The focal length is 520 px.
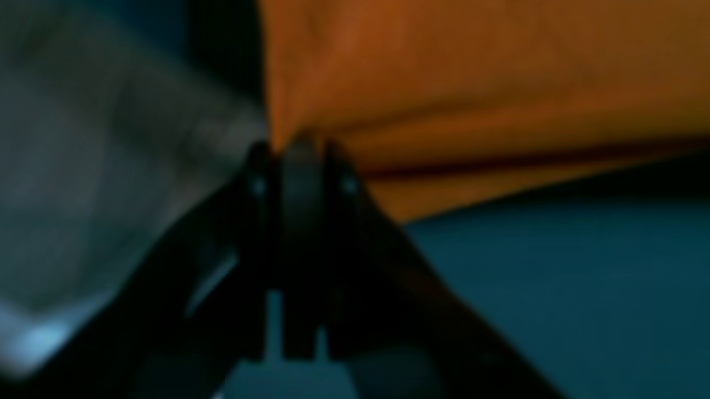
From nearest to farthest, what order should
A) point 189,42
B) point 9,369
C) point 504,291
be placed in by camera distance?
point 9,369 → point 189,42 → point 504,291

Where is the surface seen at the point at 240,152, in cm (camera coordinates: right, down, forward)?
(-3.6, -1.5, 16.0)

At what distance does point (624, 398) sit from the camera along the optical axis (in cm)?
23.2

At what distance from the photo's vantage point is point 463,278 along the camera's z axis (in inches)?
7.82

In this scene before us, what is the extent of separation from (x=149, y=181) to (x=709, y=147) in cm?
23.0

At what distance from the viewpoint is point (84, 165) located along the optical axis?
14.1 cm

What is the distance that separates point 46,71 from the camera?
134 millimetres

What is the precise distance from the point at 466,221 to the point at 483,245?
0.038 ft

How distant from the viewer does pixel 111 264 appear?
0.480 ft

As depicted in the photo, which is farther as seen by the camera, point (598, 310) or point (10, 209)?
point (598, 310)

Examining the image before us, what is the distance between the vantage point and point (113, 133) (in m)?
0.144

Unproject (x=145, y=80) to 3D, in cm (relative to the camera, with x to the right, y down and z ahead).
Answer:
(-6.0, -3.4, 14.3)

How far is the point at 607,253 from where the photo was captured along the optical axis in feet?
0.735

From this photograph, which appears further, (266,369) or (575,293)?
(575,293)

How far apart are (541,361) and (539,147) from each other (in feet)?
0.287

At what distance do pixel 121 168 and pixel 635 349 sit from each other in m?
0.219

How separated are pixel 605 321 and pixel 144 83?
201mm

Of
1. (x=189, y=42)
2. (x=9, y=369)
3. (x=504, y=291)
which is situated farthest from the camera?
(x=504, y=291)

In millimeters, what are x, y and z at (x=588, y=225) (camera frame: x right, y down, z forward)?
(92, 11, 219)

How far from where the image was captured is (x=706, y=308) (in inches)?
9.76

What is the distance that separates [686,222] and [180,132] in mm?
215

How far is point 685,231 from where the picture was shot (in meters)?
0.239

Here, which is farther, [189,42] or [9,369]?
[189,42]
